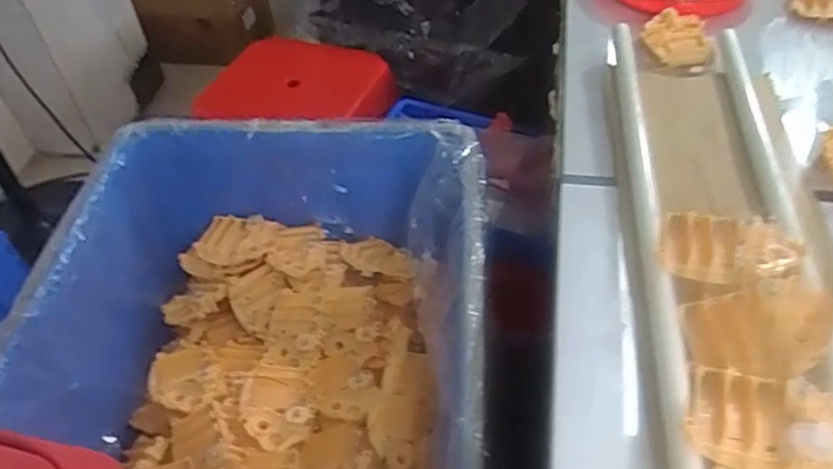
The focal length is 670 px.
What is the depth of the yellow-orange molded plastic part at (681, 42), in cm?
74.7
